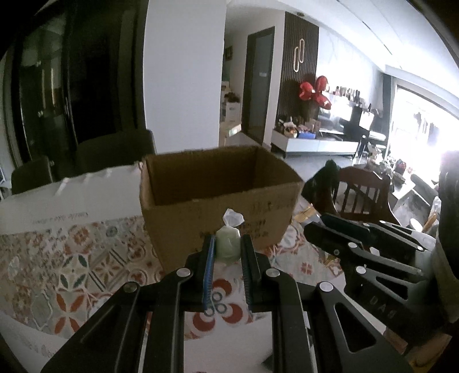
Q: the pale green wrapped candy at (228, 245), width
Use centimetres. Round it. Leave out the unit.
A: 2
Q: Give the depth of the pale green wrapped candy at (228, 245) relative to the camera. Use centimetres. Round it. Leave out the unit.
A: 12
